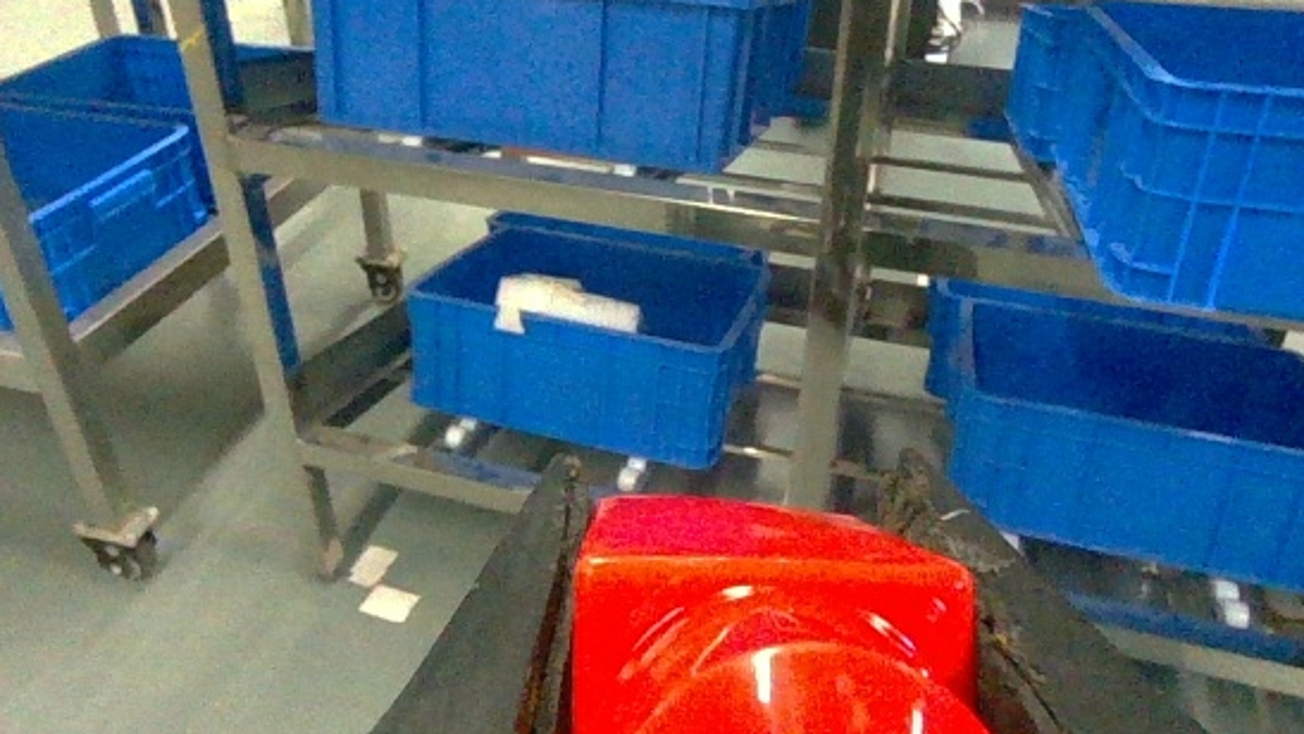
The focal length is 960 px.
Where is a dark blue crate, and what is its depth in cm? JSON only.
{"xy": [623, 65], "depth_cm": 90.5}
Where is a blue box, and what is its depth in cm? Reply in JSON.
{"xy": [649, 394], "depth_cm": 114.9}
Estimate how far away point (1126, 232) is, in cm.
70.2
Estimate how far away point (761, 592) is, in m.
0.075
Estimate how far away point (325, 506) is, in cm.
128.5
